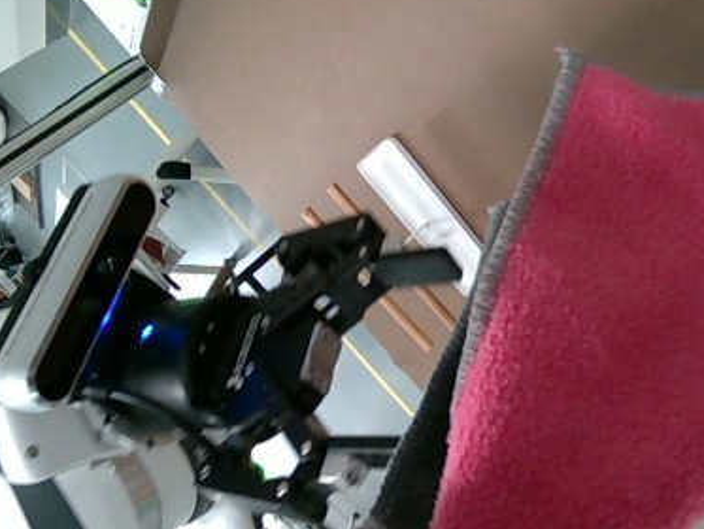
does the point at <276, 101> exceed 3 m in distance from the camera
No.
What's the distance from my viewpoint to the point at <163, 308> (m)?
Its depth is about 0.343 m.
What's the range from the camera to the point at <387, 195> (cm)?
Looks like 99.8 cm.
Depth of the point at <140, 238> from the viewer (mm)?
Roughly 347 mm from the viewpoint.
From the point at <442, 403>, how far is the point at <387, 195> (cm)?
Roughly 81.9 cm in a straight line.
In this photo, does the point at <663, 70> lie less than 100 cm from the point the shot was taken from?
Yes.
